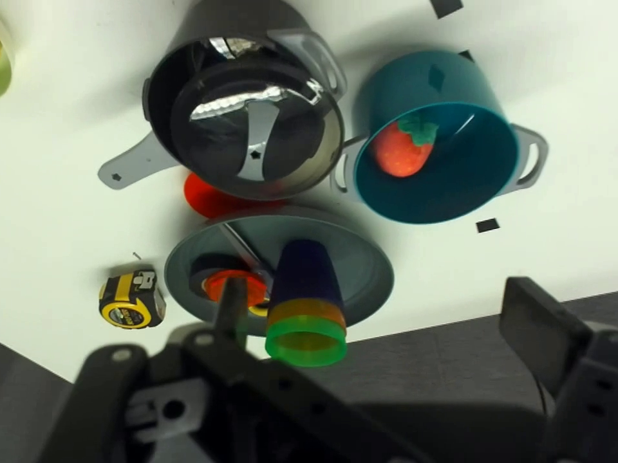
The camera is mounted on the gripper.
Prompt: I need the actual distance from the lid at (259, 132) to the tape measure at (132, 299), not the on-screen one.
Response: 323 mm.

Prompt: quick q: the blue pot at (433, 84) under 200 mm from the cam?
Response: No.

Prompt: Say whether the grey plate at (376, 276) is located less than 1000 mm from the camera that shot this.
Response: Yes.

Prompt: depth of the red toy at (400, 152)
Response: 368 mm.

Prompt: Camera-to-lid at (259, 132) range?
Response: 299 mm.

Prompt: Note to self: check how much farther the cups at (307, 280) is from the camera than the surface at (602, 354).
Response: 348 mm.

